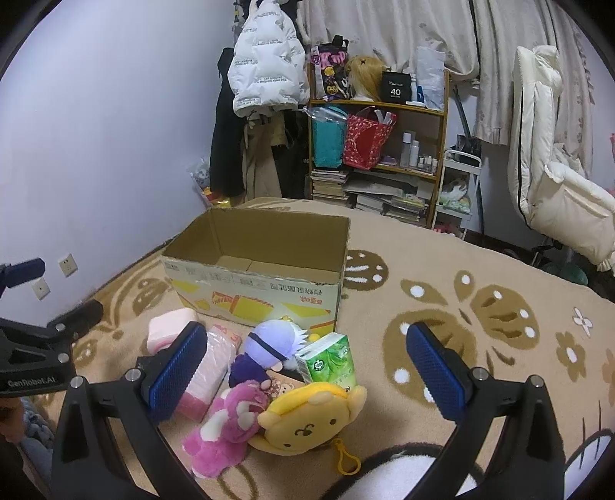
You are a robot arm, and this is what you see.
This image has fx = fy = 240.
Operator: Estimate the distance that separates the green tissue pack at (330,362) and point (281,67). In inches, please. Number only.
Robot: 42.3
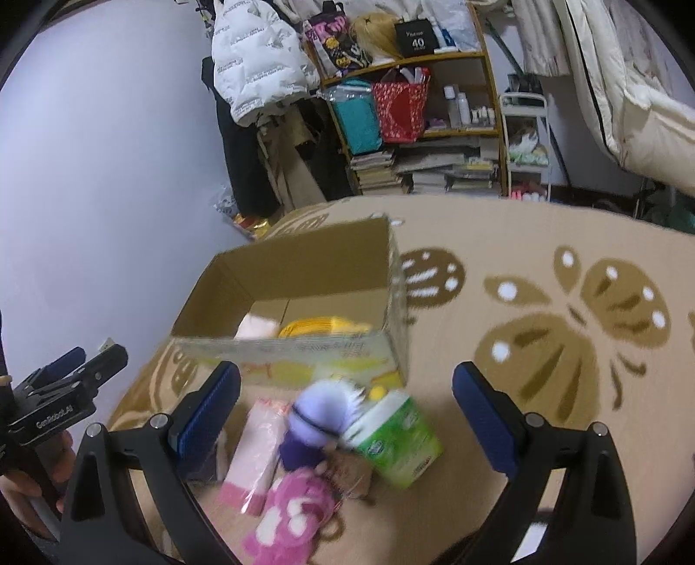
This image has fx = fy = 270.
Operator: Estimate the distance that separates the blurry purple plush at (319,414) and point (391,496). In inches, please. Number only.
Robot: 4.0
